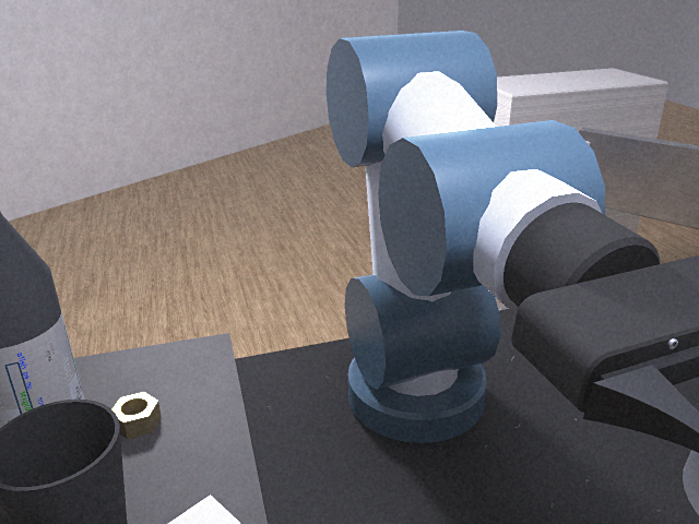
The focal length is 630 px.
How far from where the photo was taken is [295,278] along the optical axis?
106.06 inches

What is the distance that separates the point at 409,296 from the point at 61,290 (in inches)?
96.09

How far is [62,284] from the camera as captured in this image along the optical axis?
8.795 ft

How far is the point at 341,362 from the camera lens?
68.7 centimetres

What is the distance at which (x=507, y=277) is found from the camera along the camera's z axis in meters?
0.351

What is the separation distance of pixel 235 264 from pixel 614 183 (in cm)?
172.1

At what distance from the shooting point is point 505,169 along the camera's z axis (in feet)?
1.222

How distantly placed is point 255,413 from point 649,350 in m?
0.424

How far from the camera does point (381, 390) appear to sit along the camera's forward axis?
0.588m

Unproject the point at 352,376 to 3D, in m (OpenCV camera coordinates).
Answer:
(0.003, 0.111, 0.609)

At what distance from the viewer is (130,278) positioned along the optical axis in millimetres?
2716

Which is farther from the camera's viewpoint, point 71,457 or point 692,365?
point 71,457

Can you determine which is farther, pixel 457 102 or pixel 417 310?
pixel 417 310

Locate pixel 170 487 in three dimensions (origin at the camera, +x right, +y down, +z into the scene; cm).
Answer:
(-15.1, 19.1, 52.9)

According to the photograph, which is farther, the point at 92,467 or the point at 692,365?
the point at 92,467

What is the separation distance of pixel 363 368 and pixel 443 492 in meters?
0.133

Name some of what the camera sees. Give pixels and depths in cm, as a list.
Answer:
- nut [135, 407]: 60.8 cm

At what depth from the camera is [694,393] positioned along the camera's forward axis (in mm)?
632
